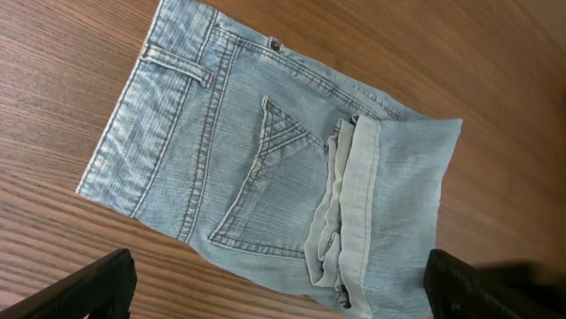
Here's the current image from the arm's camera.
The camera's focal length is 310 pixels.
the point at (72, 172) distance from viewpoint - 23.2 cm
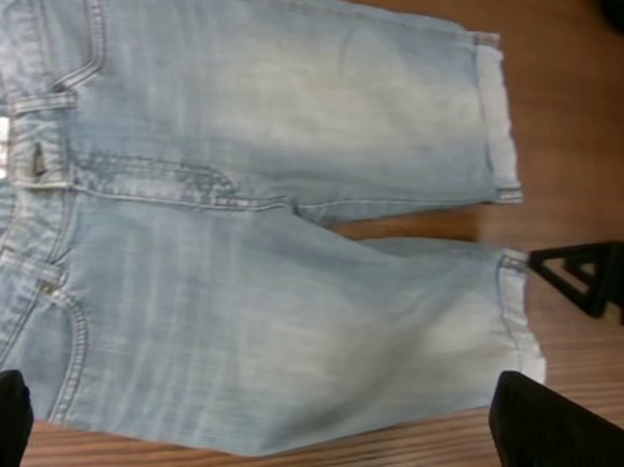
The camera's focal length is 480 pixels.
the point at (452, 58) distance from viewpoint - 54.5 cm
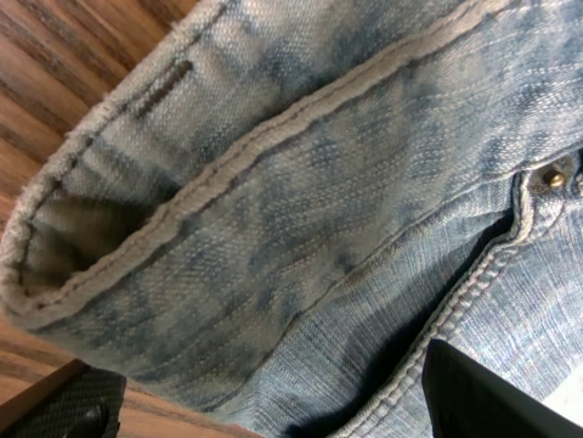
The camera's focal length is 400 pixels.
the point at (510, 298) distance from viewpoint - 11.2 cm
